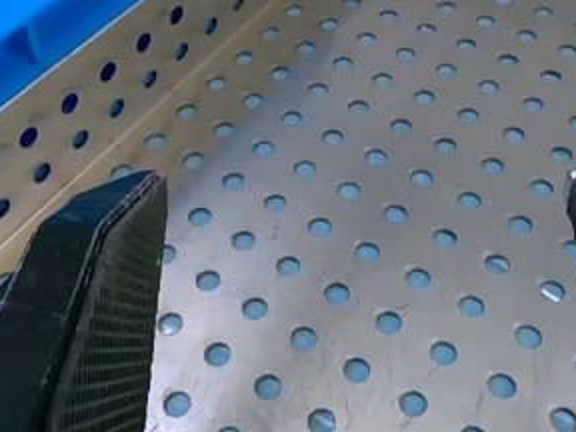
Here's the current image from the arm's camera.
How far back from the lens is the spot at (71, 49)?
Answer:
Around 21.6cm.
Of the spot at (467, 111) and the spot at (195, 315), which lies nearer to the camera?
Answer:
The spot at (195, 315), it seems.
Straight-line distance, the spot at (333, 55) to the spot at (457, 139)?
Answer:
It's about 5.4cm.
